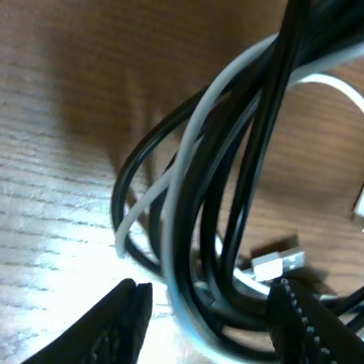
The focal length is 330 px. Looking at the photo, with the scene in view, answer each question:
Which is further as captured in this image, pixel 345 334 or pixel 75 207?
pixel 75 207

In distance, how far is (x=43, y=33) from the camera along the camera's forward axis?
0.382ft

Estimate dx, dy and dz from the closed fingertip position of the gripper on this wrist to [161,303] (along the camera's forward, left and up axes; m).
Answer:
(0.064, 0.017, -0.025)

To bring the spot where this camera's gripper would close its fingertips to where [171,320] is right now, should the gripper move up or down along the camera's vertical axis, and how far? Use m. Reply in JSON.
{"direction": "down", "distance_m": 0.035}

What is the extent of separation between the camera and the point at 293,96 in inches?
5.59

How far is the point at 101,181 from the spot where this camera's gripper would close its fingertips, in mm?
66

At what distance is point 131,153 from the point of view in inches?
5.13

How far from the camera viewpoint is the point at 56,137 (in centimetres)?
12.7

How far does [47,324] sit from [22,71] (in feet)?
0.346

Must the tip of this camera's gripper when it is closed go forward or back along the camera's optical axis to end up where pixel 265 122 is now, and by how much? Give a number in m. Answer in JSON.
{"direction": "back", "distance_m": 0.022}

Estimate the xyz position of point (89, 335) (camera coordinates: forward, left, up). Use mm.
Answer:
(65, 18, -30)

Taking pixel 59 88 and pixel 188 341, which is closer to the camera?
pixel 59 88

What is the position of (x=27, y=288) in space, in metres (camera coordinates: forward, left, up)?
(0.142, 0.064, -0.045)

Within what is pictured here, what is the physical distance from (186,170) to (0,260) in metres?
0.099

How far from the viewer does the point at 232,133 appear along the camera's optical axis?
3.01 inches

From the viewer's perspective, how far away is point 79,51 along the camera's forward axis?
120 mm

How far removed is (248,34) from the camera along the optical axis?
13.0 cm

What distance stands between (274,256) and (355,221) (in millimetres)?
50

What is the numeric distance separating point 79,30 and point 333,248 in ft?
0.517

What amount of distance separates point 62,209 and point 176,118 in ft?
0.192

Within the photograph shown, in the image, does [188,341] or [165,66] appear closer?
[165,66]

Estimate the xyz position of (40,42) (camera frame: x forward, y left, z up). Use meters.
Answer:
(0.117, 0.048, 0.048)

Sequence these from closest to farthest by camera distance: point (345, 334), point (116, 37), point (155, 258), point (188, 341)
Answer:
point (345, 334), point (116, 37), point (155, 258), point (188, 341)

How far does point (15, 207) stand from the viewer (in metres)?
0.132

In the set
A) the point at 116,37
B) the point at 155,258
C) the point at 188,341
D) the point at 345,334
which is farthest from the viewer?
the point at 188,341

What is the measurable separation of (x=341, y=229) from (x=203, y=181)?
0.125 metres

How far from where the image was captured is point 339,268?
178 mm
